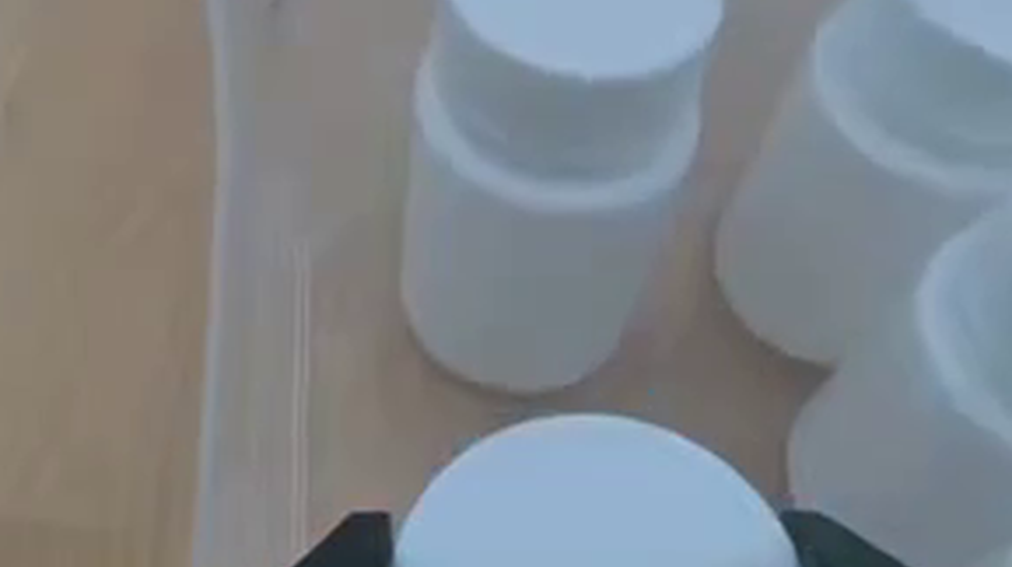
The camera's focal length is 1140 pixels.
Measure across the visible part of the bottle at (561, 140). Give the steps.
Real span ≈ 3.8 cm
Opposite edges: (413, 111), (688, 166)
Span in the image = sqrt((688 - 413)^2 + (166 - 111)^2) = 280 px
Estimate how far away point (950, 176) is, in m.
0.156
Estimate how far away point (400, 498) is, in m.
0.185
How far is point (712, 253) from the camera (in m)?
0.214
